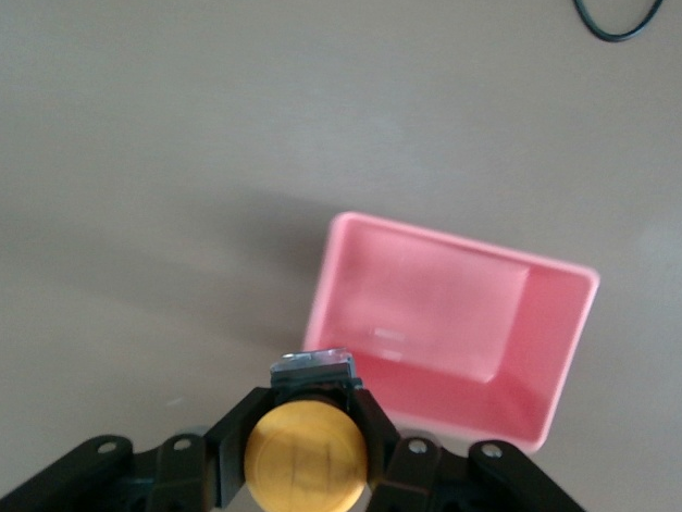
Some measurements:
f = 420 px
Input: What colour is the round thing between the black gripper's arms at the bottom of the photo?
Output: The round thing is golden yellow.
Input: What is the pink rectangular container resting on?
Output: The pink container is resting on a plain grey surface.
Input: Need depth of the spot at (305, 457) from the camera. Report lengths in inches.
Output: 5.0 inches
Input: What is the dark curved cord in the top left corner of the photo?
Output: The cord is in the top right corner.
